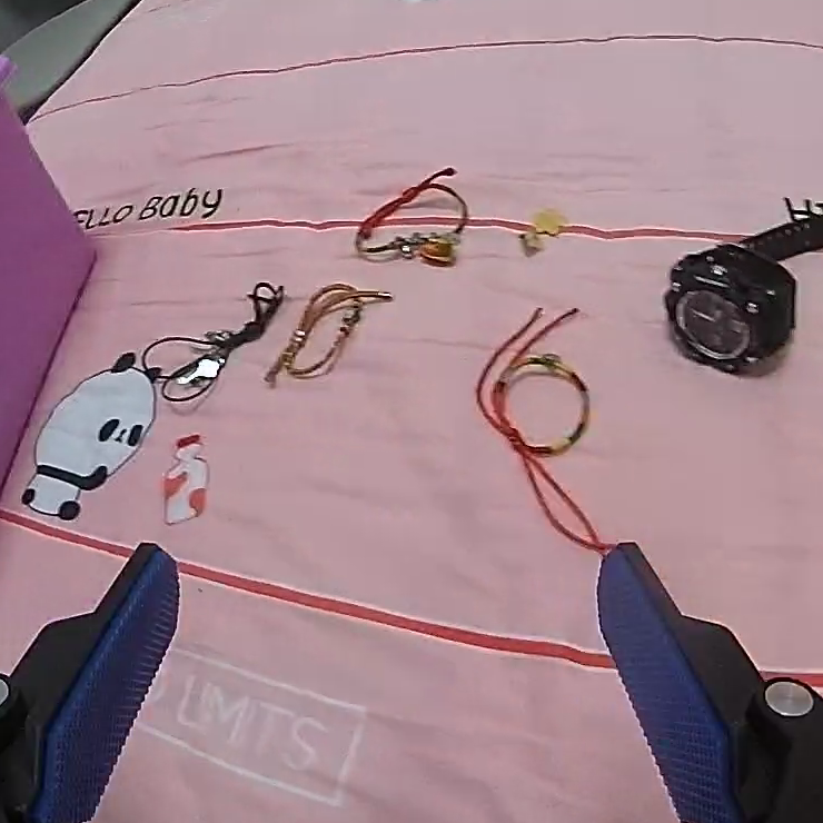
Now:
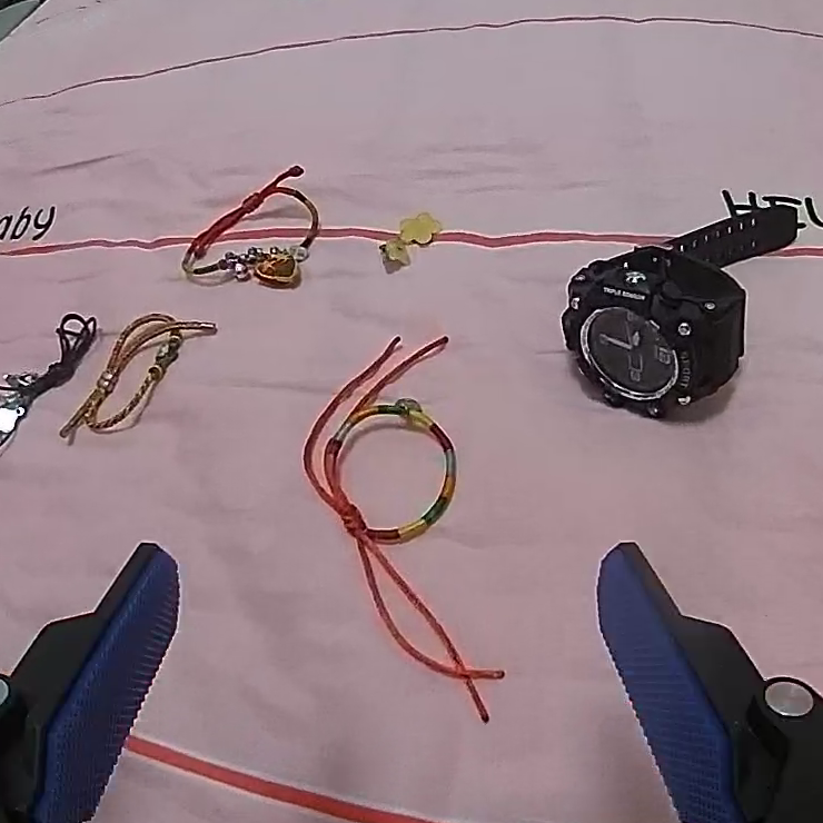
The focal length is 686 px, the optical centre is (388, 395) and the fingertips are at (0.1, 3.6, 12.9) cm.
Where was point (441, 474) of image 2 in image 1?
[579, 408]
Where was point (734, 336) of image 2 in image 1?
[788, 314]
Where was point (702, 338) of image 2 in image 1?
[765, 315]
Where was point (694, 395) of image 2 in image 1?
[758, 356]
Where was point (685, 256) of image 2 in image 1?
[754, 253]
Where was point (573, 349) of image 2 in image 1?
[672, 321]
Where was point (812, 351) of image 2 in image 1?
out of view
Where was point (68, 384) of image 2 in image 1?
[261, 339]
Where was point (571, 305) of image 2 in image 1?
[671, 288]
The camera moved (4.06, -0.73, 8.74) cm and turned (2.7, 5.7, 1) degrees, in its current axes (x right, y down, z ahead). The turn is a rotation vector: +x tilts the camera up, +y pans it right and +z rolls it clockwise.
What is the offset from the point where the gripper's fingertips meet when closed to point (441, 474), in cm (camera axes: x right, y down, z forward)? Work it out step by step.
Match in image 1: (579, 408)
Lens distortion: too large to triangulate
Depth by eye ≈ 23.6 cm
Right of the camera = (x - centre x) * depth / focal length = (441 - 388) * 23.6 / 686 = 1.8 cm
Down from the camera = (y - centre y) * depth / focal length = (474 - 395) * 23.6 / 686 = 2.7 cm
Offset = (right, down, depth) - fingertips = (1.8, 2.7, 23.6) - (0.1, 3.6, 12.9) = (1.7, -0.9, 10.7) cm
If I closed now, would that point be between the fingertips? no
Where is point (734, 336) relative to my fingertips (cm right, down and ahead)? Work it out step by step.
Match in image 1: (788, 314)
Lens distortion: too large to triangulate
Depth by eye ≈ 21.3 cm
Right of the camera ≈ 11.8 cm
Down from the camera ≈ -2.0 cm
Offset = (right, down, depth) - fingertips = (11.8, -2.0, 21.3) - (0.1, 3.6, 12.9) = (11.7, -5.6, 8.4) cm
If I closed now, would that point be between the fingertips? no
